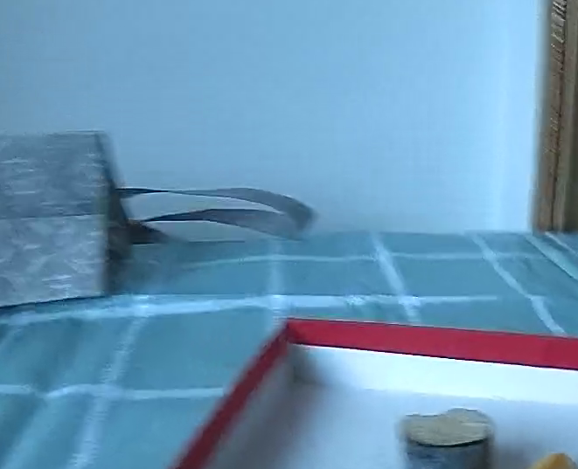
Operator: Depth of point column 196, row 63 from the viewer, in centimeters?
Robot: 69.5 centimeters.
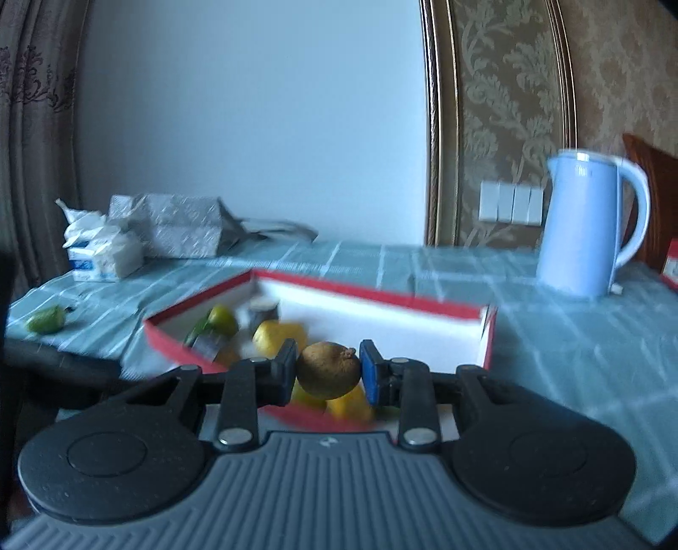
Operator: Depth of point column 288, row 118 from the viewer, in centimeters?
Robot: 74.4 centimeters.
